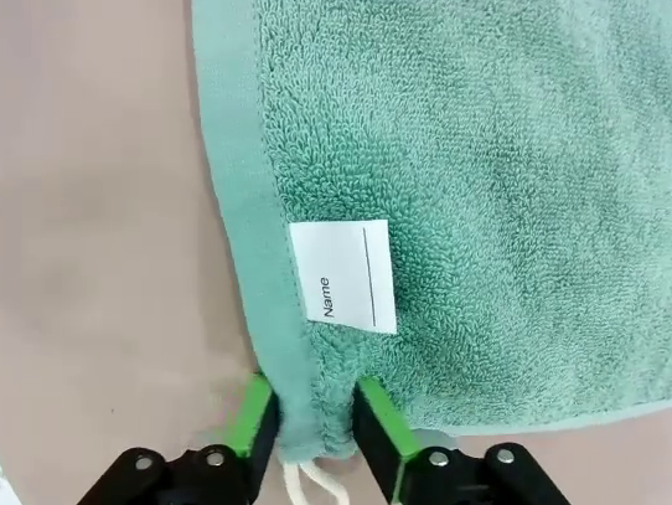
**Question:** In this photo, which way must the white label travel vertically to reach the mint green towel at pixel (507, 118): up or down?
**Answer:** up

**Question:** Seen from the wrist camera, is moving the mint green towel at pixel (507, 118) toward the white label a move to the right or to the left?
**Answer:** left

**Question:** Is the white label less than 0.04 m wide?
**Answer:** yep

